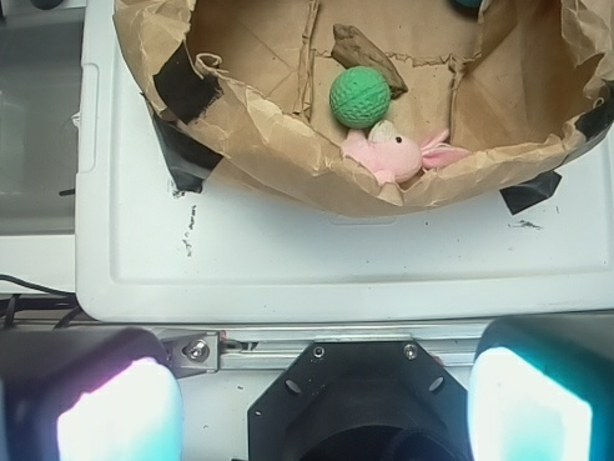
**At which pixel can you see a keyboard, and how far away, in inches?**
no keyboard visible

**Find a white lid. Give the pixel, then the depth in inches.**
(367, 260), 11 inches

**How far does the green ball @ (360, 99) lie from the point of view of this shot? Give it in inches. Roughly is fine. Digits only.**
10

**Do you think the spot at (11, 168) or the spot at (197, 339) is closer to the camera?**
spot at (197, 339)

